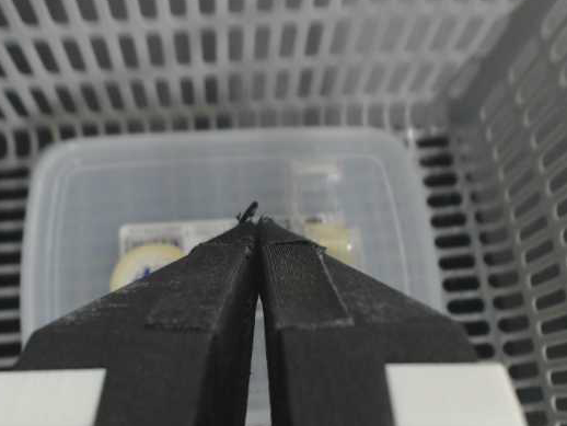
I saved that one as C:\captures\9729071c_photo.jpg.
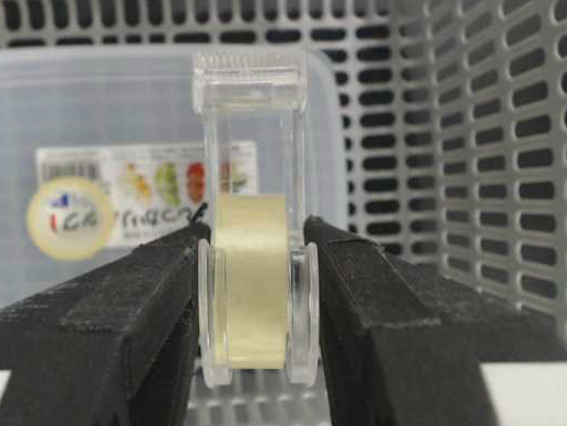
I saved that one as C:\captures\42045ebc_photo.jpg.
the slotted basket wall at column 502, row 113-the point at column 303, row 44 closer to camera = slotted basket wall at column 502, row 113
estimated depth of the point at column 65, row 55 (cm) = 36.3
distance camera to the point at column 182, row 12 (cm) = 45.7
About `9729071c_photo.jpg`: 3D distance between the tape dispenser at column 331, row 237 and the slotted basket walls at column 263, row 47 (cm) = 13.6
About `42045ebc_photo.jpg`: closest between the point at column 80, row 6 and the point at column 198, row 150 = point at column 198, row 150
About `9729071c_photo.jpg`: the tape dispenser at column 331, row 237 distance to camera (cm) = 34.0
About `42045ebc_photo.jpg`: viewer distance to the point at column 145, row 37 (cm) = 44.7
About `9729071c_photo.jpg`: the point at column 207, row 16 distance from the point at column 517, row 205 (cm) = 22.4
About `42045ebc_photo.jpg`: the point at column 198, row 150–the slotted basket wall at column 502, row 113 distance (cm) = 16.4
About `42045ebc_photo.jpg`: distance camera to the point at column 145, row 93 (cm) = 37.1
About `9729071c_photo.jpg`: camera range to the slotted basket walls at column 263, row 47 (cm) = 41.2
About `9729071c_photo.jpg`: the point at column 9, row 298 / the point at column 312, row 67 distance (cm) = 23.6
